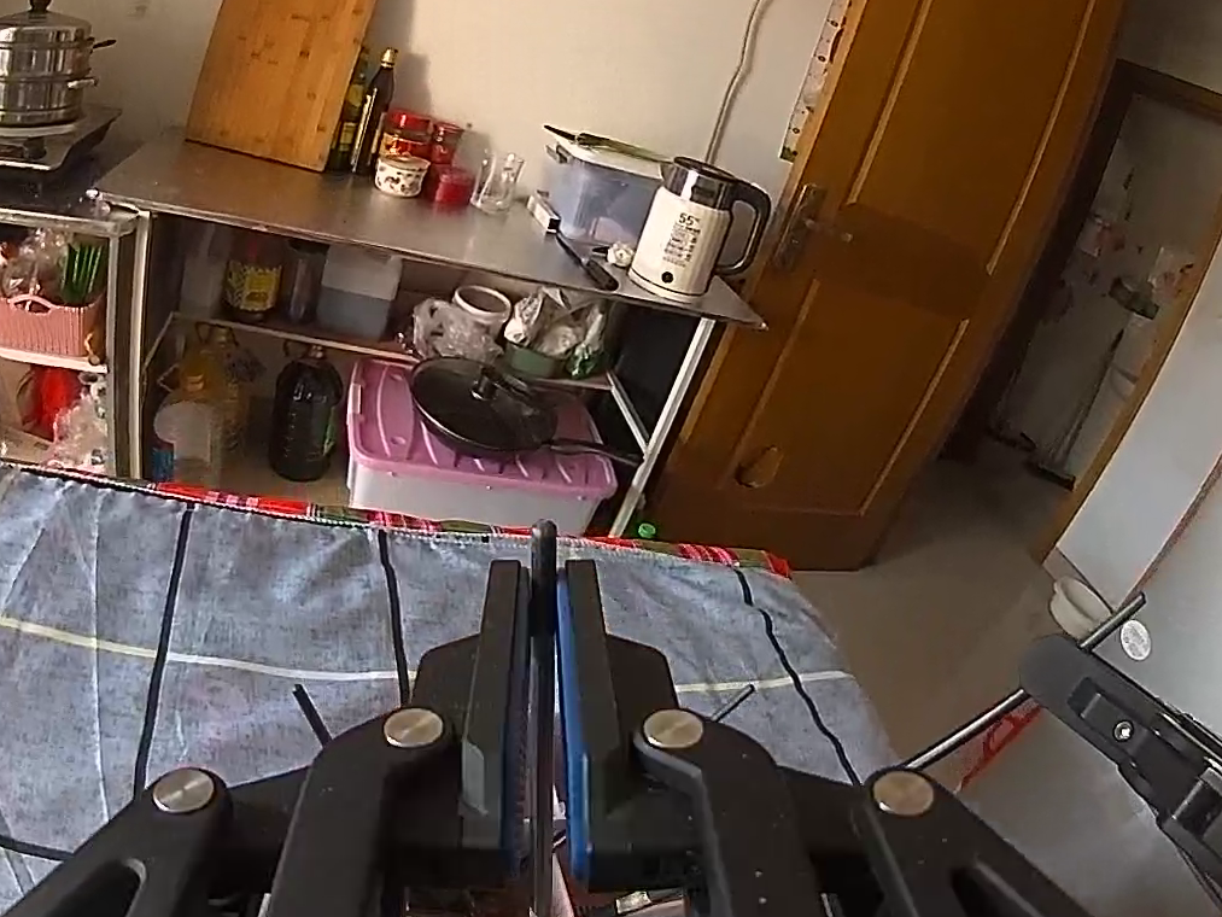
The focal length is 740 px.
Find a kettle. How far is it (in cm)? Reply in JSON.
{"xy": [693, 211], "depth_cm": 124.0}
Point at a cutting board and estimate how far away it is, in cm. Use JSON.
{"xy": [291, 21], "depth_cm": 127.1}
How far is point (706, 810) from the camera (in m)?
0.07
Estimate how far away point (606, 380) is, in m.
1.70
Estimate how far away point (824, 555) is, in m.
1.96
